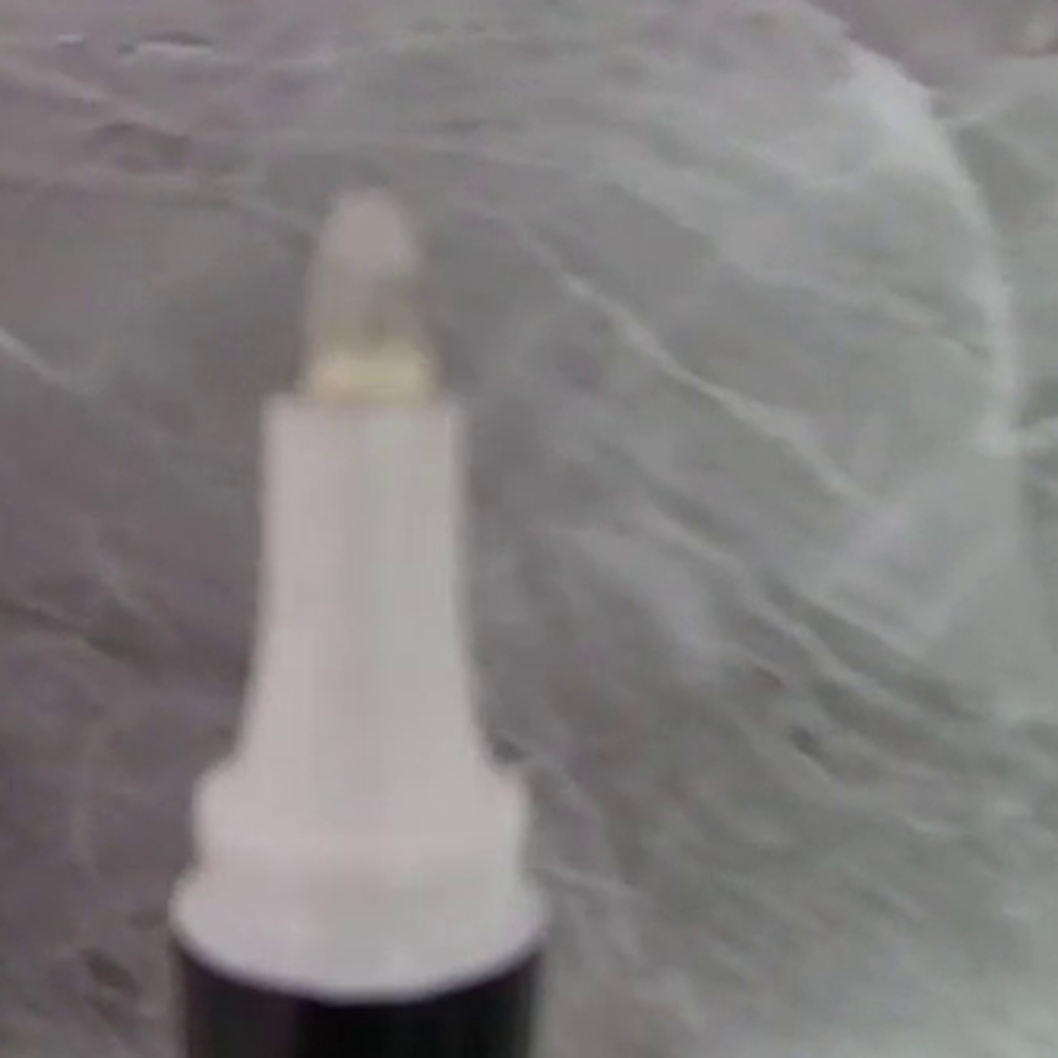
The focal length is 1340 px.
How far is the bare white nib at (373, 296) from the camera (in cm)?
14.9
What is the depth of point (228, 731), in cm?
14.7
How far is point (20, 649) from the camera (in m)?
0.150
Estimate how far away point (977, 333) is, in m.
0.139
